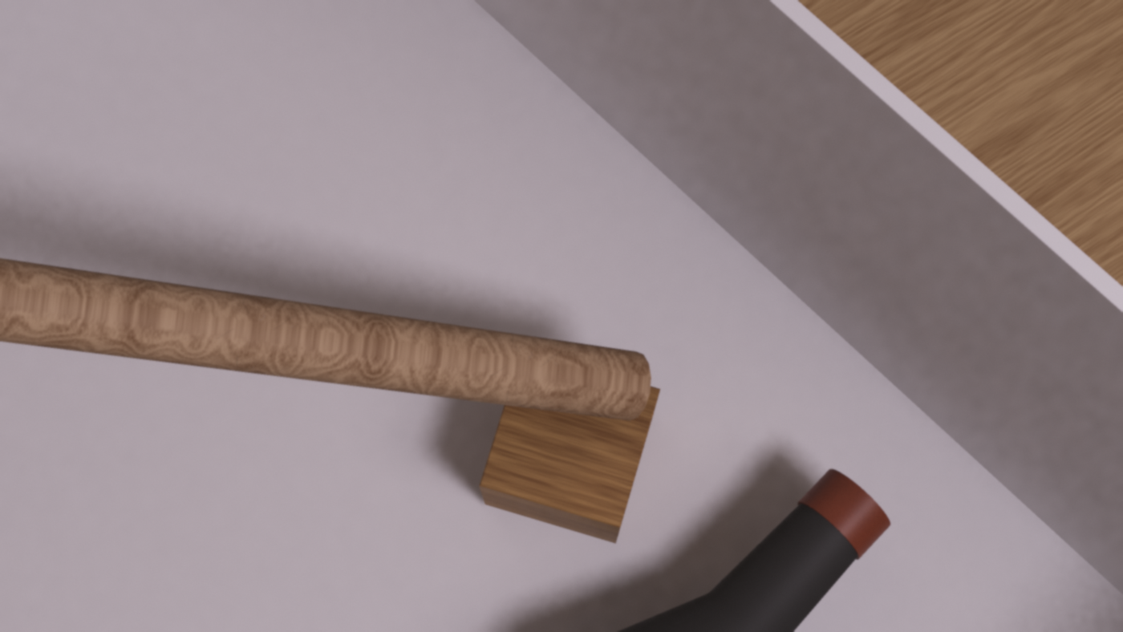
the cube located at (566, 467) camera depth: 0.66 m.
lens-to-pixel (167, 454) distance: 0.71 m.
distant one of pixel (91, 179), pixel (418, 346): Pixel (91, 179).
